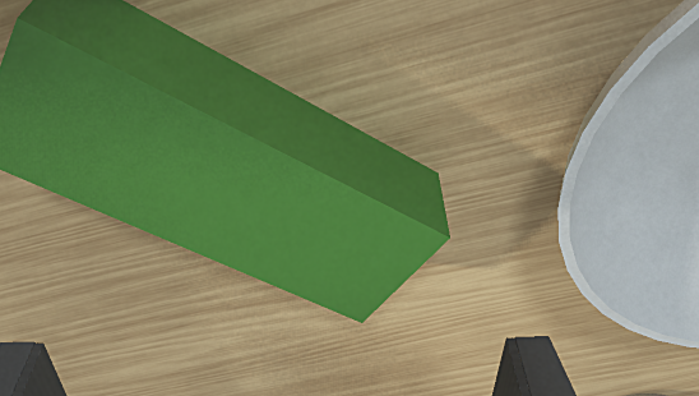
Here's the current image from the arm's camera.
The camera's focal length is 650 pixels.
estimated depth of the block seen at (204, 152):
6.6 inches
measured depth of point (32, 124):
6.4 inches
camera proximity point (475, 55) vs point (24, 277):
point (475, 55)
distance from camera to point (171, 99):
6.2 inches
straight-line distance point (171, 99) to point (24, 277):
5.0 inches
